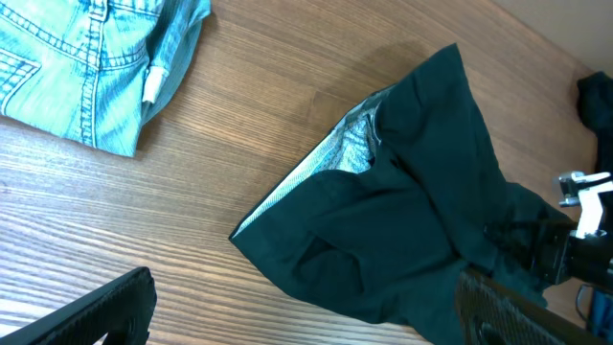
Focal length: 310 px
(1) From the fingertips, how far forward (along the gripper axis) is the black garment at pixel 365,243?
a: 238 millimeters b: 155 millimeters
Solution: a
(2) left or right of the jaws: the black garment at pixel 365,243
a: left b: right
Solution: b
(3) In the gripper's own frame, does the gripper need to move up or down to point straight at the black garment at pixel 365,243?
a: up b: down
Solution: b
